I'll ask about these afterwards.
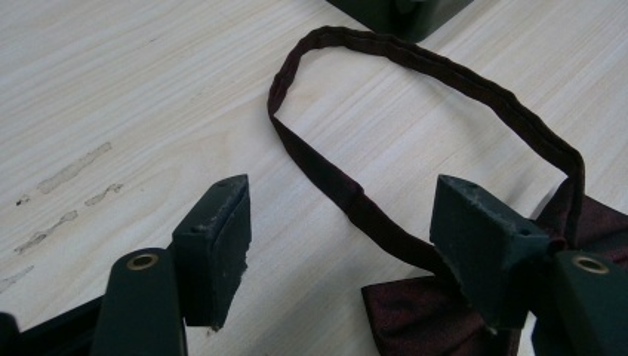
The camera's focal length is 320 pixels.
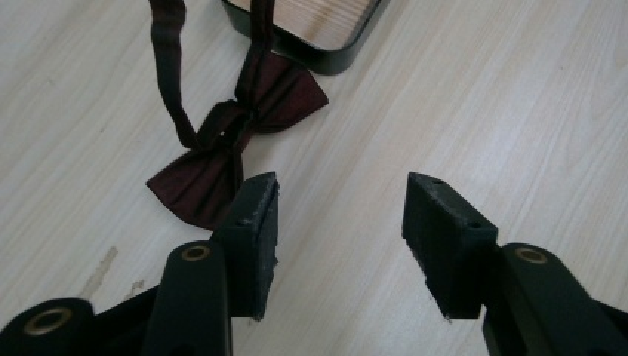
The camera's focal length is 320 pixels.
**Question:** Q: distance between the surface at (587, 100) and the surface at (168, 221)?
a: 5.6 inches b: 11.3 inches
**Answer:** b

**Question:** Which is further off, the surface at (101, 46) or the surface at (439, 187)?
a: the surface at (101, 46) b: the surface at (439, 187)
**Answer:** a

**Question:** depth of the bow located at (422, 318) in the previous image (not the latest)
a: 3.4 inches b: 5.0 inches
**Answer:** b

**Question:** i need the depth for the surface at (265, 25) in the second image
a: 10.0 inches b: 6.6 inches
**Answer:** b

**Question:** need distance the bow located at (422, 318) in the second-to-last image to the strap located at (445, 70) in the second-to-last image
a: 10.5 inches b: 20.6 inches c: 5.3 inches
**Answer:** c

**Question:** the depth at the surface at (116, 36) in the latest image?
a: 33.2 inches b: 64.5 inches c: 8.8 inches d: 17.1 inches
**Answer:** c

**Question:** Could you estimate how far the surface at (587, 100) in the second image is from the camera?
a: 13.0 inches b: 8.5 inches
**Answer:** b

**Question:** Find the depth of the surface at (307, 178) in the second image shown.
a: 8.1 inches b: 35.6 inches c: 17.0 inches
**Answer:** a

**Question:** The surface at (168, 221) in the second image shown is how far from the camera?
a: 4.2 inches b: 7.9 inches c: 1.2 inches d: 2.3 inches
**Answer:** b

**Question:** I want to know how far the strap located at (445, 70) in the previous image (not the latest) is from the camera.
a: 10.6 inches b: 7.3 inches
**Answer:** b

